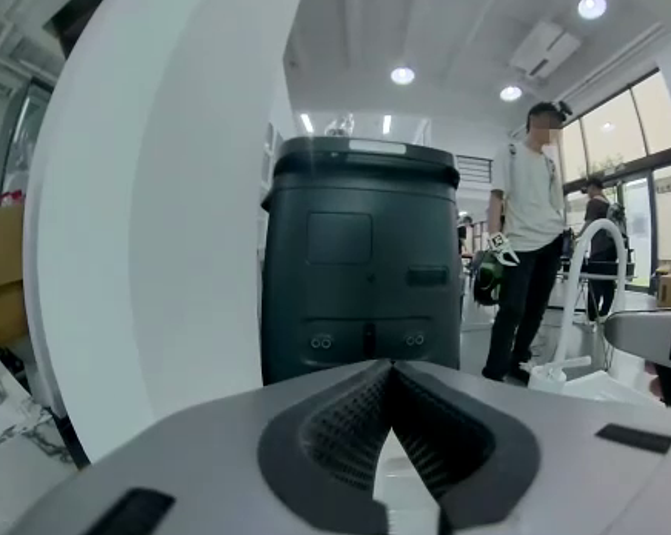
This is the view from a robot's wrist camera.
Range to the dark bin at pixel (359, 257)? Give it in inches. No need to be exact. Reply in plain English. The dark bin at pixel (359, 257) has a depth from the camera of 21 inches.
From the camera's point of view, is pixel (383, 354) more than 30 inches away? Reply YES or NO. NO.
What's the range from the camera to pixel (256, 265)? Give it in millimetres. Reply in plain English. Looking through the camera, pixel (256, 265) is about 394 millimetres away.
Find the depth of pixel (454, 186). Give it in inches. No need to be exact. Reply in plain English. In this image, the depth of pixel (454, 186) is roughly 22 inches.
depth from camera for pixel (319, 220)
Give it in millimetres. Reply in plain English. Pixel (319, 220) has a depth from the camera of 545 millimetres.
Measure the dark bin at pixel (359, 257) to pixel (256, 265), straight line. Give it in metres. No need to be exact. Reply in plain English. The Euclidean distance from the dark bin at pixel (359, 257) to pixel (256, 265) measures 0.24 metres.
